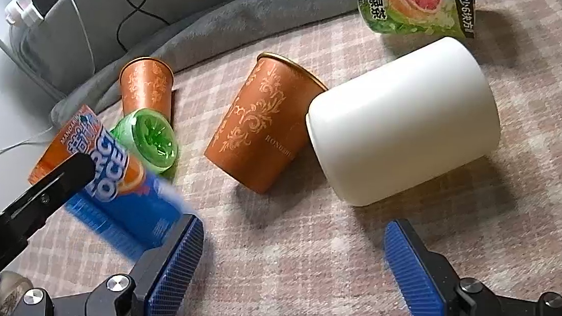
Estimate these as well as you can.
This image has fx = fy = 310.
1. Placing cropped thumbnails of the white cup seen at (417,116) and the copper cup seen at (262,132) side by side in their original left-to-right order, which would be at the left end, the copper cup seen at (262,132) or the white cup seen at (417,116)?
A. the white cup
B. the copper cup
B.
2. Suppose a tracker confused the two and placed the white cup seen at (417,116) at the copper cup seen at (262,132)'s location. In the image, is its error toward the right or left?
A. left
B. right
A.
